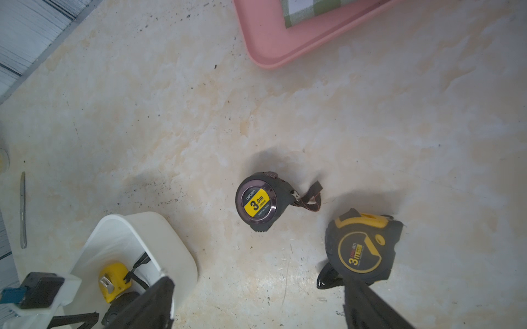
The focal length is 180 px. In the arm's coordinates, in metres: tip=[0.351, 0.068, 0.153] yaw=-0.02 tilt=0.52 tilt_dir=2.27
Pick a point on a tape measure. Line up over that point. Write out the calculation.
Tape measure: pixel (363, 237)
Where the gripper would land: (301, 210)
Gap right in the picture ≈ 0.063 m
Gap up in the picture ≈ -0.010 m
Picture right, in the arm's axes = (cos(yaw), sin(yaw)) = (cos(-0.02), sin(-0.02)) = (1.000, -0.020)
Picture up, in the arm's axes = (-sin(yaw), cos(yaw)) = (0.020, 1.000)
Move = gap right × picture right + gap up × picture up = 0.063 × (1.000, -0.020) + (-0.010) × (0.020, 1.000) = (0.063, -0.011) m
Target = tip + move = (0.351, 0.068) + (0.063, -0.011) = (0.414, 0.057) m
Length of the move = √(0.063² + (-0.011)²) = 0.064 m
Lined up already (within 0.02 m)? 0.064 ≥ 0.02, so no
